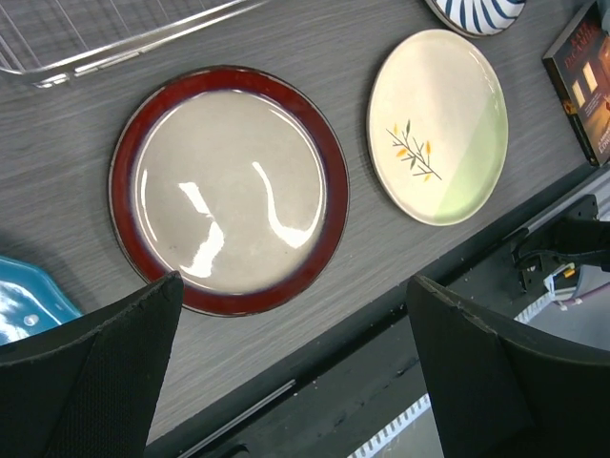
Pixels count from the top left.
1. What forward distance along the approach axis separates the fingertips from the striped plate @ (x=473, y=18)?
0.372 meters or so.
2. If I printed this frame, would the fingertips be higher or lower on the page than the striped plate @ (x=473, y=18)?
In the frame, the fingertips appear lower than the striped plate @ (x=473, y=18).
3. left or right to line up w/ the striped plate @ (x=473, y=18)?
I'd say right.
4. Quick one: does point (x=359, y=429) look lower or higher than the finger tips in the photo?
Point (x=359, y=429) is lower in the photo.
